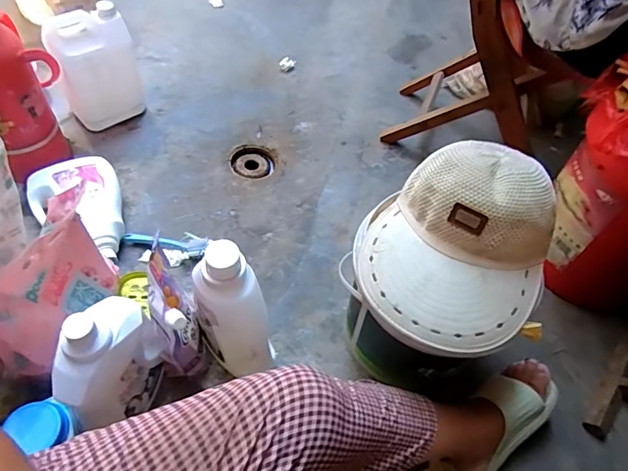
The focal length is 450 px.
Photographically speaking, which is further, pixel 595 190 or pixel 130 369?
pixel 595 190

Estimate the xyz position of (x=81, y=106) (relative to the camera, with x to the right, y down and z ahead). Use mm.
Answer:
(-590, -327, 1140)

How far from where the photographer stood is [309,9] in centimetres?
155.7

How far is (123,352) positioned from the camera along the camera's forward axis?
1.816ft

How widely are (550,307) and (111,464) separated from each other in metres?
0.838

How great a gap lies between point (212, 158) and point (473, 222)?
0.764 m

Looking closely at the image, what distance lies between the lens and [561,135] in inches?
48.28

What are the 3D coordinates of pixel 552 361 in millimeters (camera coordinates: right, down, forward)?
(446, 234, 840)

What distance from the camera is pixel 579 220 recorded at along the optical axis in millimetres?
804

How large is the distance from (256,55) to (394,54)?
430 mm

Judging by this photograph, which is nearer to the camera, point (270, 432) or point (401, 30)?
point (270, 432)

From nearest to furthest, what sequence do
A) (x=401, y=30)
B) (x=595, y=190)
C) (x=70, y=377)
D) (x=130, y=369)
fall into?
(x=70, y=377)
(x=130, y=369)
(x=595, y=190)
(x=401, y=30)

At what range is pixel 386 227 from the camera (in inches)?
24.40

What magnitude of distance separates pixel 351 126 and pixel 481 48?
1.266ft

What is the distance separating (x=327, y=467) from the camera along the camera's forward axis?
1.472ft

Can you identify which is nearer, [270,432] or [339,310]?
[270,432]

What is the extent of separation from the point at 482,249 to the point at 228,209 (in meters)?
0.647

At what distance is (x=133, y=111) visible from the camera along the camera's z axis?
117.5cm

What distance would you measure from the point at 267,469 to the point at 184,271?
1.957 feet

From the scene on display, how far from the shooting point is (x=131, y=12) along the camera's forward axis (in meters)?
1.385

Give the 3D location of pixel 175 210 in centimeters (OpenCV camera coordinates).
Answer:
(-31.6, -5.7, 102.5)

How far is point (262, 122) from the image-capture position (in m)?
1.236

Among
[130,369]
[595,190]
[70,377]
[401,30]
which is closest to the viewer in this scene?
[70,377]
